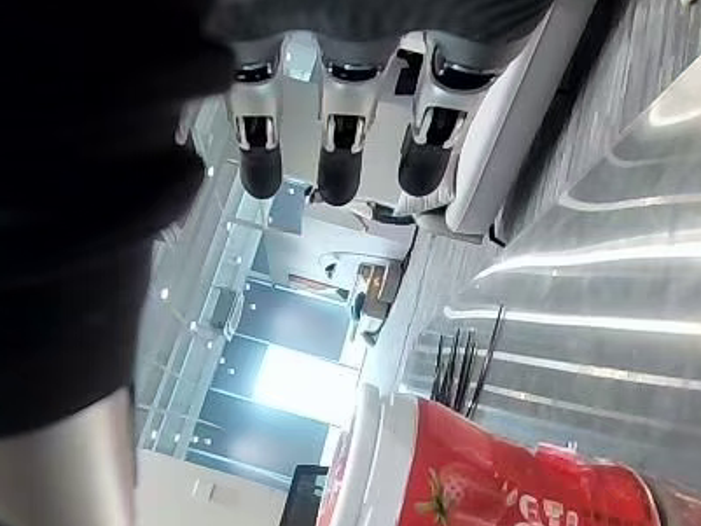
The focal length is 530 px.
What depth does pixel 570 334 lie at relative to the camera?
236mm

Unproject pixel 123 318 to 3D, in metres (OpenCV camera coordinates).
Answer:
(-0.026, 0.006, 0.058)

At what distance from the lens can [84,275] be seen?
0.051 metres

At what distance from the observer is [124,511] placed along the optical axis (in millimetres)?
66

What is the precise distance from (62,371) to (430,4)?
0.076 metres

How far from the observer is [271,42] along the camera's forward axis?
10.9cm

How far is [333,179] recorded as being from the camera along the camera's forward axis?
192 mm

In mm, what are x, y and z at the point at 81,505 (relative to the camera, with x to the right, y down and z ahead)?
(-33, 30, 59)

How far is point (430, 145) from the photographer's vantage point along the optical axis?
16.8cm

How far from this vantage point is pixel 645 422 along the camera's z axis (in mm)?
170

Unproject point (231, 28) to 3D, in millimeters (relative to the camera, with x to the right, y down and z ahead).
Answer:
(-19, -37, 85)

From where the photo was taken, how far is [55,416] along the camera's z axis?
0.179 ft

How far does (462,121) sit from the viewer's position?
15.8 cm
